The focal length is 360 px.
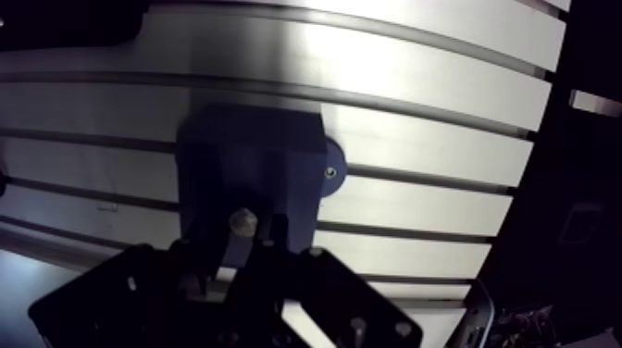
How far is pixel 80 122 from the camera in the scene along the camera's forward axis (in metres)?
0.228

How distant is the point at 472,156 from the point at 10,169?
0.401 meters

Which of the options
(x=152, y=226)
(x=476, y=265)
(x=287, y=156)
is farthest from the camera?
(x=476, y=265)

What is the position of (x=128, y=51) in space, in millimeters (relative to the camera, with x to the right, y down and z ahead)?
(-121, -89, 205)

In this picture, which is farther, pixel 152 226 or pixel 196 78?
pixel 152 226

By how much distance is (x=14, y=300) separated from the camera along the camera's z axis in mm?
312

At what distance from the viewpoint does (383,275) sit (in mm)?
306

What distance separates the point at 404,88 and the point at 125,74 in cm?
19.3

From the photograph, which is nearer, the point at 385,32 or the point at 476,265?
the point at 385,32

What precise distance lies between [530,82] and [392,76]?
4.34 inches

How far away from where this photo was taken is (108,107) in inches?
8.81

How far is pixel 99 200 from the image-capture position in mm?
261

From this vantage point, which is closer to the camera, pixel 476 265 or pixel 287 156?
pixel 287 156

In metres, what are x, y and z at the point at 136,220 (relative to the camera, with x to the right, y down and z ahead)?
(-0.142, 0.031, 0.269)

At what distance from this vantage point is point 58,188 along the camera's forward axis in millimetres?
259

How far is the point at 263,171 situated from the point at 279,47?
0.285 feet

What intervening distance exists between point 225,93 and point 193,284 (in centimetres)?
13.9

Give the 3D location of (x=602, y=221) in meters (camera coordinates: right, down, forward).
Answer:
(1.661, 0.215, 1.478)

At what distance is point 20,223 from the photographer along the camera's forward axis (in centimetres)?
27.6

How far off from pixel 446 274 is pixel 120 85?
310mm

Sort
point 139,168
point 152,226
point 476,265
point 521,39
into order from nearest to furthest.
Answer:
point 521,39 < point 139,168 < point 152,226 < point 476,265

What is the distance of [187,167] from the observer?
0.170 meters

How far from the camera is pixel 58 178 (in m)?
0.250
